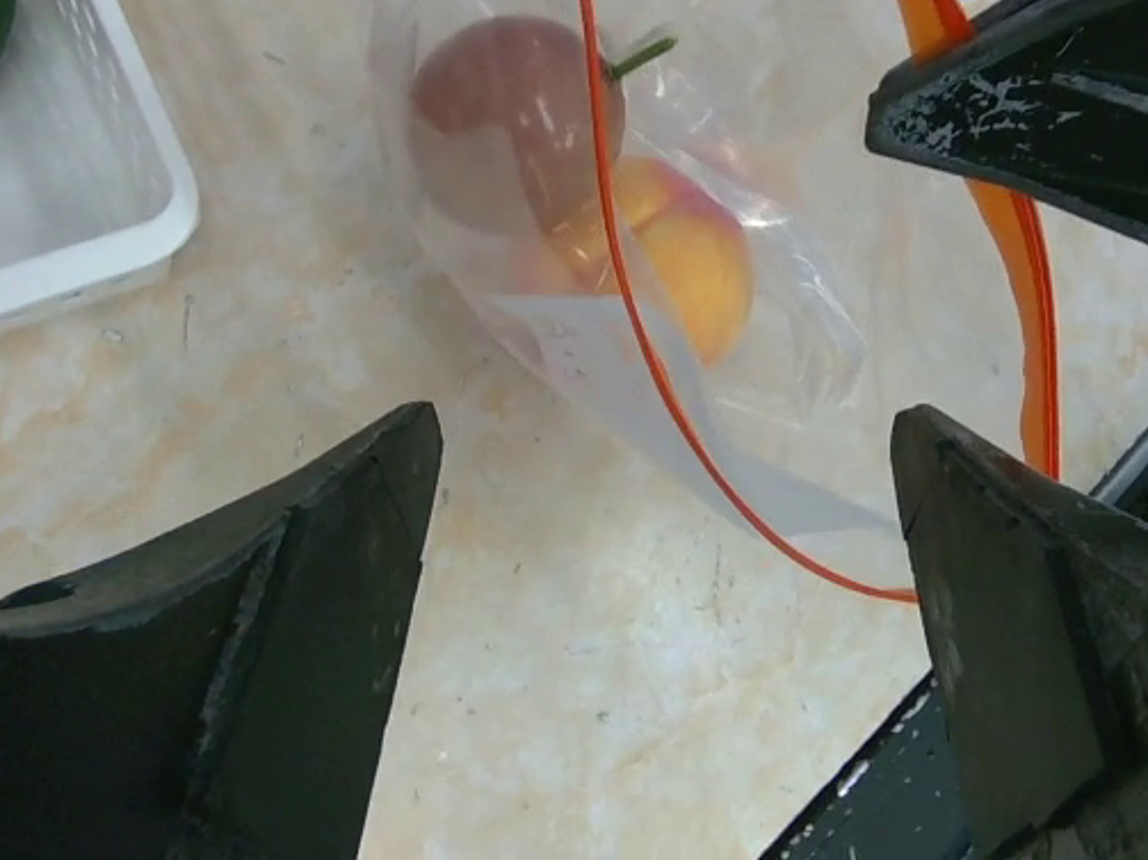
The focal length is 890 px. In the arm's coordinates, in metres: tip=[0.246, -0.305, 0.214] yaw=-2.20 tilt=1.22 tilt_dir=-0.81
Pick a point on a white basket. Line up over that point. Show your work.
White basket: pixel (60, 197)
Going straight down, the gripper lands at: (436, 518)
Error right in the picture ≈ -0.132 m
Error up in the picture ≈ 0.096 m
Picture right, in the arm's axes = (cos(yaw), sin(yaw)) = (cos(-2.20), sin(-2.20)) = (-0.589, -0.808)
Picture up, in the arm's axes = (-sin(yaw), cos(yaw)) = (0.808, -0.589)
Move = error right × picture right + error up × picture up = -0.132 × (-0.589, -0.808) + 0.096 × (0.808, -0.589) = (0.155, 0.050) m
Target = tip + move = (0.246, -0.305) + (0.155, 0.050) = (0.401, -0.255) m
Distance to move = √(0.155² + 0.050²) = 0.163 m
Lined up to begin with (within 0.02 m)? 0.163 ≥ 0.02, so no
